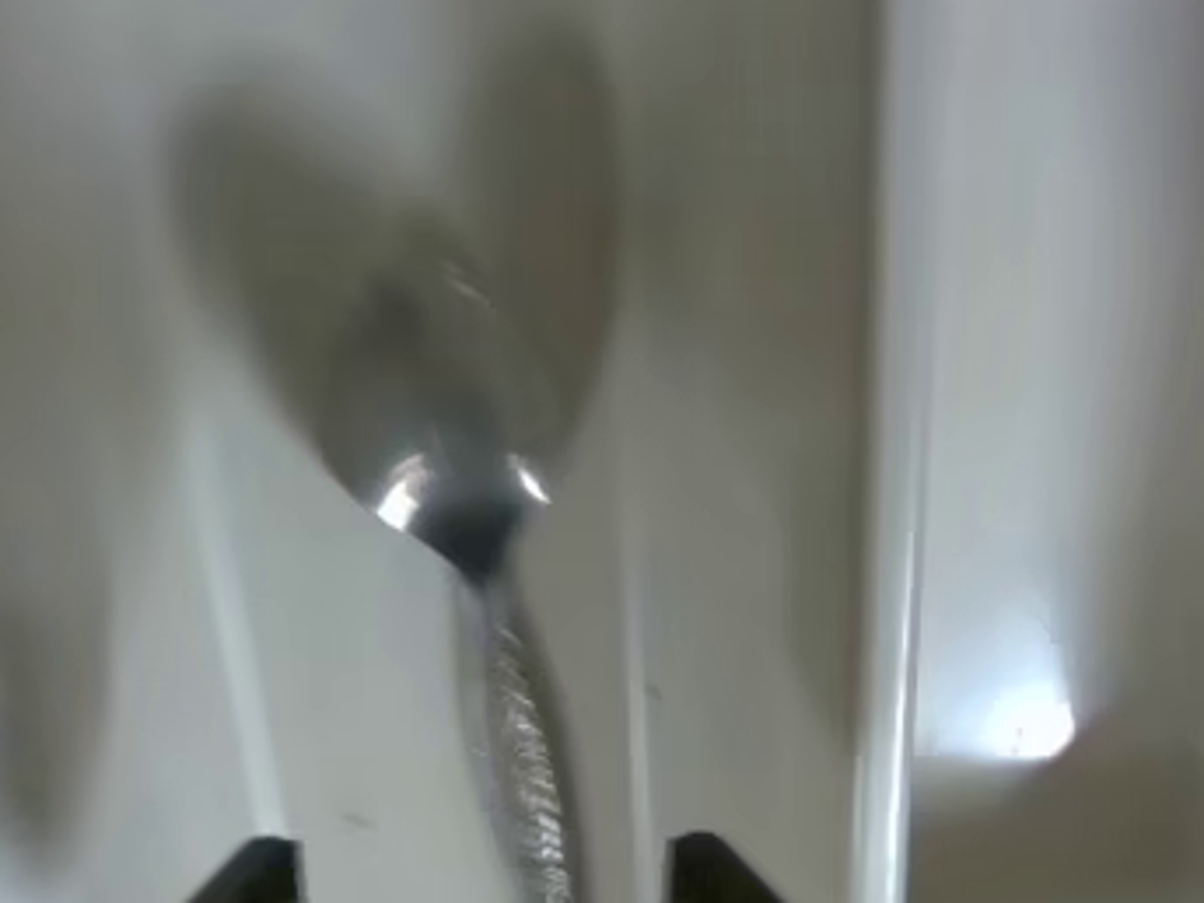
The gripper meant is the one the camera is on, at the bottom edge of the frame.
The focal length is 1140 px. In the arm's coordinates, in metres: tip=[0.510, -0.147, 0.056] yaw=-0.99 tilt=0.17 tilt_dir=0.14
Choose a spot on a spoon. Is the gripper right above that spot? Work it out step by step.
Spoon: at (484, 614)
Where the gripper would land: (457, 624)
Gap right in the image ≈ 0.004 m
Gap up in the image ≈ 0.001 m
Image right, in the arm's axes = (cos(yaw), sin(yaw)) = (cos(-0.99), sin(-0.99)) = (0.549, -0.836)
Image up, in the arm's axes = (-sin(yaw), cos(yaw)) = (0.836, 0.549)
Move = gap right · image right + gap up · image up = 0.004 · (0.549, -0.836) + 0.001 · (0.836, 0.549) = (0.003, -0.003) m
Target = tip + move = (0.510, -0.147) + (0.003, -0.003) = (0.513, -0.150) m
Length of the move = √(0.003² + (-0.003)²) = 0.004 m
Lined up (within 0.02 m)? 0.004 < 0.02, so yes
